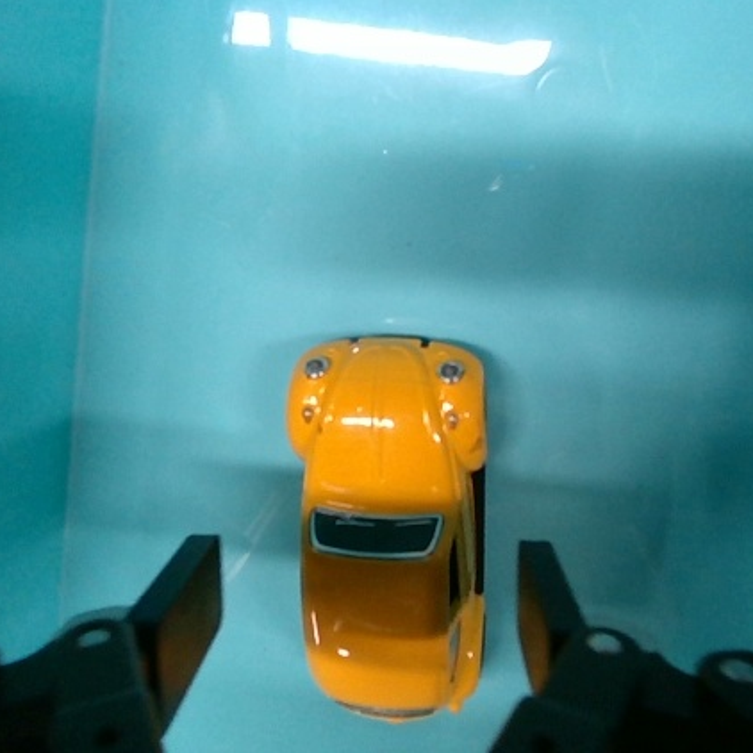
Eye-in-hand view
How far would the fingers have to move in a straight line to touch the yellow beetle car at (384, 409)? 4.6 cm
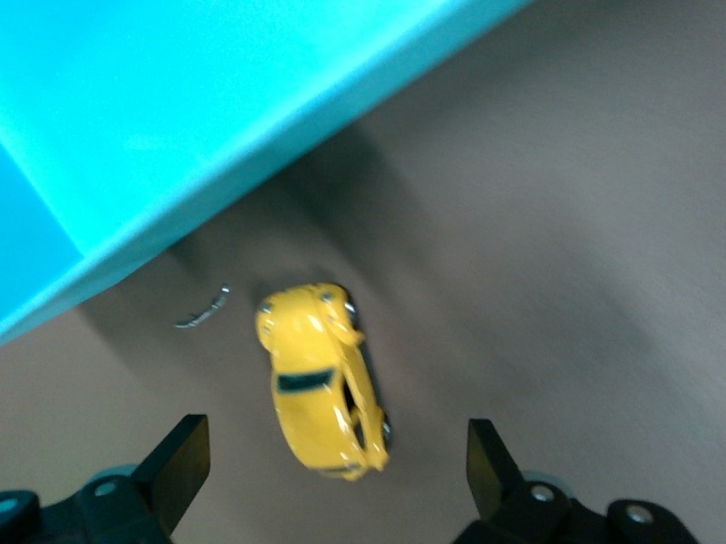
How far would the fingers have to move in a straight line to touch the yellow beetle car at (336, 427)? 4.6 cm
